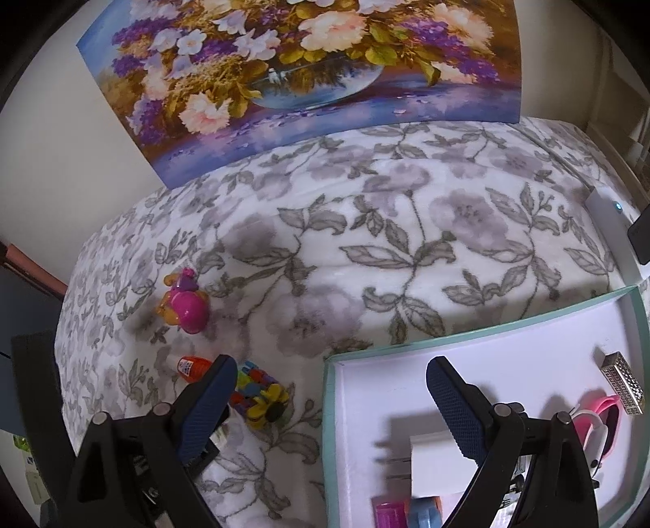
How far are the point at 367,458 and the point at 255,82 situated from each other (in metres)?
0.398

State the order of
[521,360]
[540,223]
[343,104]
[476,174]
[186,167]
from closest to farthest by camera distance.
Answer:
[521,360] < [540,223] < [476,174] < [343,104] < [186,167]

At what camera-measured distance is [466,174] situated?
0.205 m

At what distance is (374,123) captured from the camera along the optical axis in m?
0.272

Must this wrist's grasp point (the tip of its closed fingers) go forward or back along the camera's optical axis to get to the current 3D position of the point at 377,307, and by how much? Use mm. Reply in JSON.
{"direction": "forward", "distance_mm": 53}

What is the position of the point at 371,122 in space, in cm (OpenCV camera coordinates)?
(5.4, -21.3, 27.1)

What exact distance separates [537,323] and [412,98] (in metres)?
0.284

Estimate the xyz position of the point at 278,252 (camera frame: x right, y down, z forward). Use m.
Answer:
(-0.047, -0.031, 0.228)

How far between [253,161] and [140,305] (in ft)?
0.804

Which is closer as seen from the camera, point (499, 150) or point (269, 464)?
point (269, 464)

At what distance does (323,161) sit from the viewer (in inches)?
10.52

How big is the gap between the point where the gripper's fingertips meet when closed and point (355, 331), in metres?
0.054

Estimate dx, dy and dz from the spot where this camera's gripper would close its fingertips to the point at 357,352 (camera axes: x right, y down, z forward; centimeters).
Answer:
(1.6, 0.4, 1.8)

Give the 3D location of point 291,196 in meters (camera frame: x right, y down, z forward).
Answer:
(-0.041, -0.097, 0.254)

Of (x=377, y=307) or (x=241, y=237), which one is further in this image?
(x=241, y=237)

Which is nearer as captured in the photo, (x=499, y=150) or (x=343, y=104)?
(x=499, y=150)

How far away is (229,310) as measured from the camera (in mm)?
217

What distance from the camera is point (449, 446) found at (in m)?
0.107

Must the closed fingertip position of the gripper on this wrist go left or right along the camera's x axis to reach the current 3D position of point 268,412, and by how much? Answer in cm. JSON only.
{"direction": "left", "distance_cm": 4.1}

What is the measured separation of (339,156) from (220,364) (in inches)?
10.10

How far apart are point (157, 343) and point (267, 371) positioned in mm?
154

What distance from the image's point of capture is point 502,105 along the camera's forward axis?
0.680ft

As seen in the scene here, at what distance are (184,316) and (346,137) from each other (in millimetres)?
275

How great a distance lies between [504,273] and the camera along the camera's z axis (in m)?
0.164

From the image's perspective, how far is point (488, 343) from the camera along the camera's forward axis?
0.146 metres

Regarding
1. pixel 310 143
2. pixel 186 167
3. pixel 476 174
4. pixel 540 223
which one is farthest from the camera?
pixel 186 167

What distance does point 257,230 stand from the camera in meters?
0.231
